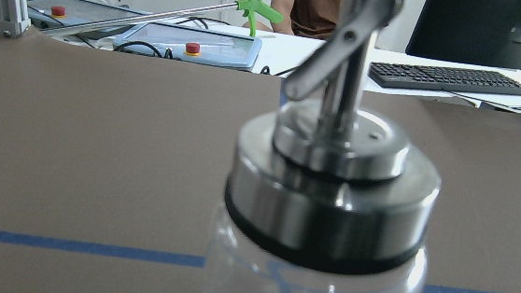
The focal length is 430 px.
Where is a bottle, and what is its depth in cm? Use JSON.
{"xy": [316, 258], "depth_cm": 9.2}
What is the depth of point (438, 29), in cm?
72.2
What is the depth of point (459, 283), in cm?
31.9
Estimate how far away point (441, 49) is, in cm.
74.5
